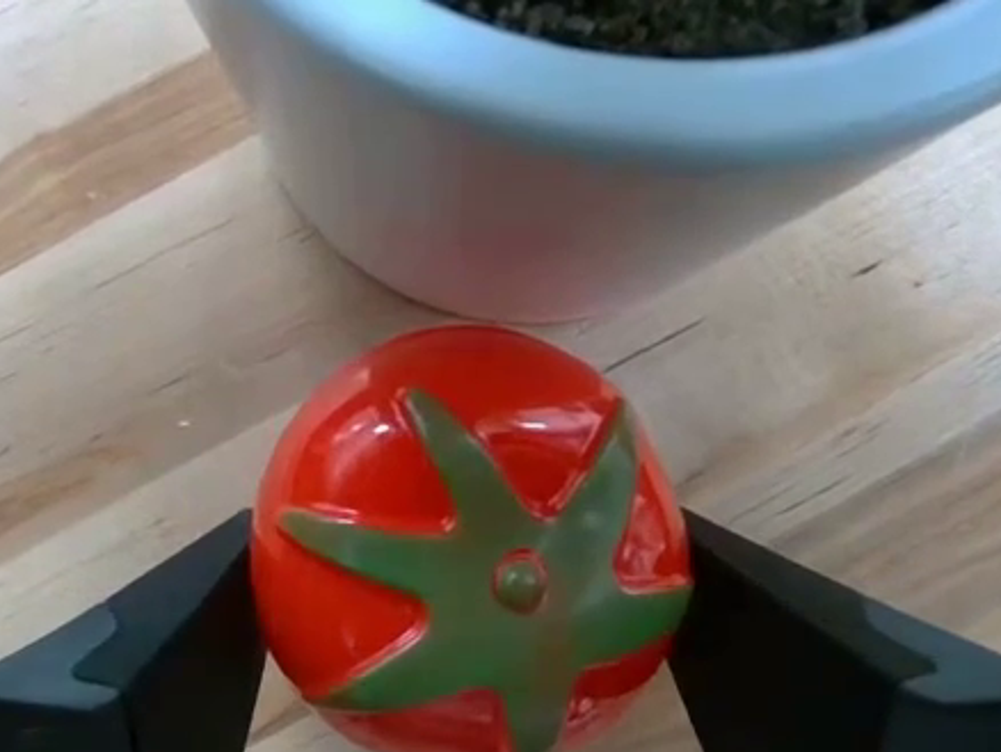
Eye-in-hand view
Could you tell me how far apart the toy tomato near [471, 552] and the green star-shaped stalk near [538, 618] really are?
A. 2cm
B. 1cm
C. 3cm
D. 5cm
B

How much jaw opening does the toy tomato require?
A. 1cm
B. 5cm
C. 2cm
B

